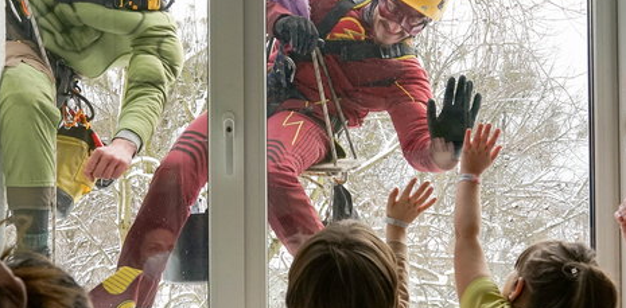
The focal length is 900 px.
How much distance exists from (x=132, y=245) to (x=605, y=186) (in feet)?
4.09

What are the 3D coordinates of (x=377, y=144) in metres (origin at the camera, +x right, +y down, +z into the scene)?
(0.17, -0.02, 2.36)

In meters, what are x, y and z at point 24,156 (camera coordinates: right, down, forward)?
(-0.73, 0.01, 2.24)

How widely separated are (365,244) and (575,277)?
15.1 inches

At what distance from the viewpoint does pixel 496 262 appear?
2392 millimetres

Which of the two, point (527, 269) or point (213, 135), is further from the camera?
point (213, 135)

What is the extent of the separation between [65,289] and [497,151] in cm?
112

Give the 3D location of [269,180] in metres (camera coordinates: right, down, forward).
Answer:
(-0.11, 0.07, 2.32)

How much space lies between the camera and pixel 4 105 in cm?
225

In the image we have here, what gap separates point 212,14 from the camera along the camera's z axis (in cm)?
227

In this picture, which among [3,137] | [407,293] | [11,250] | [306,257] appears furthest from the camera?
[3,137]

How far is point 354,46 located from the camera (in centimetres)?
236

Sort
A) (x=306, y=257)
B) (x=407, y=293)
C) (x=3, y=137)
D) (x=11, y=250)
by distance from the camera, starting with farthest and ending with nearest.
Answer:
(x=3, y=137)
(x=407, y=293)
(x=306, y=257)
(x=11, y=250)

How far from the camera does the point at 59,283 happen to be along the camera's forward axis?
41.0 inches

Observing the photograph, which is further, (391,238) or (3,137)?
(3,137)

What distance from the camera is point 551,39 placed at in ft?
7.98

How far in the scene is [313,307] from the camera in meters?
1.29

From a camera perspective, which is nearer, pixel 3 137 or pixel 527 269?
pixel 527 269

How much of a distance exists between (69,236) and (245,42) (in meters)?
0.67

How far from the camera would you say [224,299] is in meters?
2.26

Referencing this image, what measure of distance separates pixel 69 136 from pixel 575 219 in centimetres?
135

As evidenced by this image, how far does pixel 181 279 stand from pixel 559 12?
1.23m

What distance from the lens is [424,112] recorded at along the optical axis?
7.74ft
